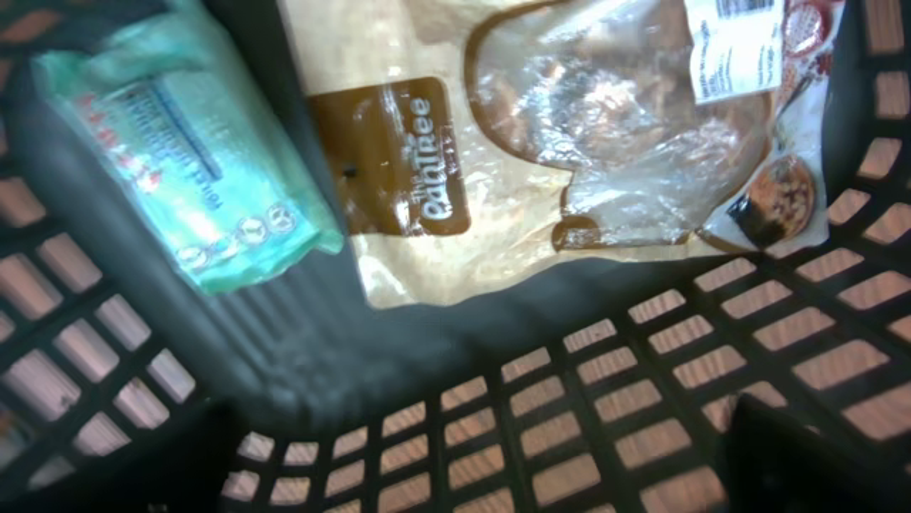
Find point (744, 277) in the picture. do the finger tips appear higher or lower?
Lower
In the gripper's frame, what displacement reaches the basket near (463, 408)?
0.4 centimetres to the right, then 10.2 centimetres down, then 10.9 centimetres forward
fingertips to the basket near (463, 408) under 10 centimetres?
No
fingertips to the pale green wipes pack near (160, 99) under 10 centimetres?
No
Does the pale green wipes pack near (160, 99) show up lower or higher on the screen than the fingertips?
Higher
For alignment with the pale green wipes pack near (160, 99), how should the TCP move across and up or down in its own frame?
11.9 centimetres to the left, then 4.8 centimetres up
